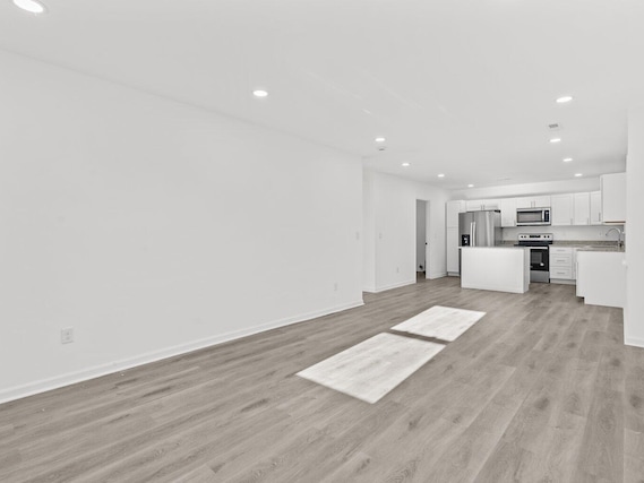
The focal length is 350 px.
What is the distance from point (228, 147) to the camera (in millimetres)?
4004

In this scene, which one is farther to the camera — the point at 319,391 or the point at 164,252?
the point at 164,252

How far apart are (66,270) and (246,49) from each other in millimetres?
2254

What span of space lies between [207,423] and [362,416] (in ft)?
3.27

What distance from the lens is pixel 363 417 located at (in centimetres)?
229

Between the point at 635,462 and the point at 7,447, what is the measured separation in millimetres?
3446

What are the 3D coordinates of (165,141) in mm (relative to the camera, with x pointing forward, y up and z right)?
(3494, 970, -1517)

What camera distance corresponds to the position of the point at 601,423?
215 centimetres

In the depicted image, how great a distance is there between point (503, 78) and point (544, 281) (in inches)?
266

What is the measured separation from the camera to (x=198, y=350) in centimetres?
370

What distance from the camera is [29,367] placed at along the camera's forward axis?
109 inches

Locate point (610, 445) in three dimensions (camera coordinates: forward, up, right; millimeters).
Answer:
(1932, -1147, 1626)

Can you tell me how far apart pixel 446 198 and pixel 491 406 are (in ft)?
27.1

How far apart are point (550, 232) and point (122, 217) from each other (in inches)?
361

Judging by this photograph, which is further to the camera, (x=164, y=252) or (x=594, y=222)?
(x=594, y=222)

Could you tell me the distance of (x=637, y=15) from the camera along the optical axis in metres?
2.08

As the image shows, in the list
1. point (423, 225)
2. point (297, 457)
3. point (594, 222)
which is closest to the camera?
point (297, 457)

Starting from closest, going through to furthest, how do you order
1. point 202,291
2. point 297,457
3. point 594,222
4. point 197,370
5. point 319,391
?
1. point 297,457
2. point 319,391
3. point 197,370
4. point 202,291
5. point 594,222

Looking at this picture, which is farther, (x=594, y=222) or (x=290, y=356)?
(x=594, y=222)

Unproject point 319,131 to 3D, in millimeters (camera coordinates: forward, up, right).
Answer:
(4574, 1421, -24)

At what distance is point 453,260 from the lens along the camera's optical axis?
31.5 ft

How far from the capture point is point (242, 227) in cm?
417

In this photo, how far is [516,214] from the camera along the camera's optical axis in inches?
344
